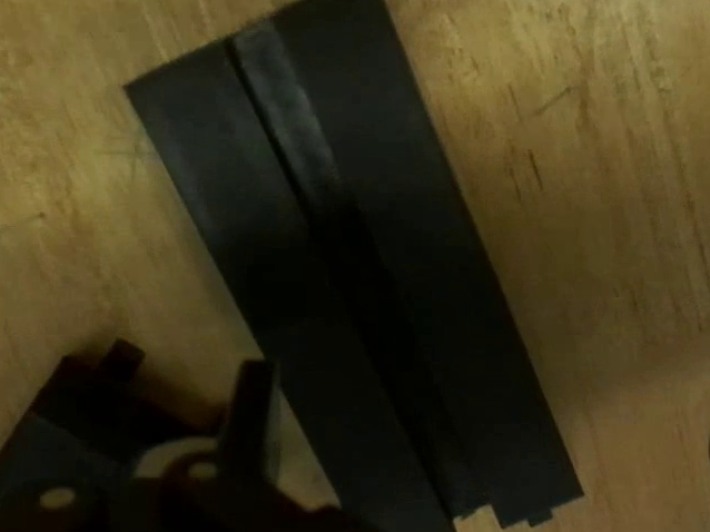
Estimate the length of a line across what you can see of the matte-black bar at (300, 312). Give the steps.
Physical size ≈ 2.4 cm
Opposite edges: (255, 335), (337, 295)
Size in pixels = √((337 - 255)² + (335 - 295)²) = 91 px
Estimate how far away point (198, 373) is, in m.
0.227
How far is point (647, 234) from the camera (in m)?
0.221
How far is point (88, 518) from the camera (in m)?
0.103
